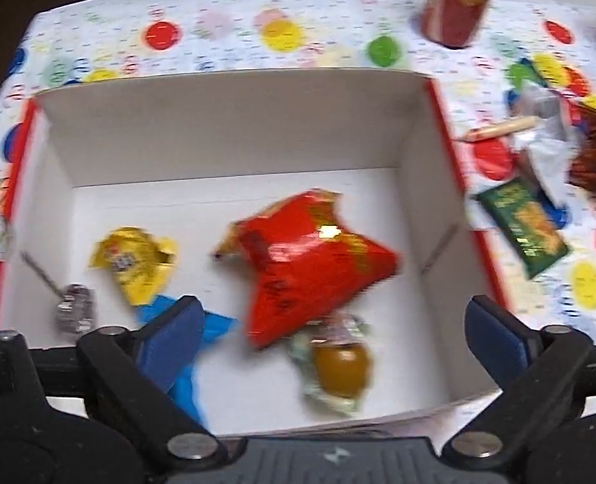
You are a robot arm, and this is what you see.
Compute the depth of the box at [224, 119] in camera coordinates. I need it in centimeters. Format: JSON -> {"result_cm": 32.9}
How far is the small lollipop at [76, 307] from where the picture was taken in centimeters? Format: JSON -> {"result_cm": 29.6}
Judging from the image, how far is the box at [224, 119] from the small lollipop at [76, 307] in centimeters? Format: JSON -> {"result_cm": 16.4}
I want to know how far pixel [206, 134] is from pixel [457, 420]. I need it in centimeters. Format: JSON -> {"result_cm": 26.8}
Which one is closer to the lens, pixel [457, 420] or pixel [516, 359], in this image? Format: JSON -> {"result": "pixel [516, 359]"}
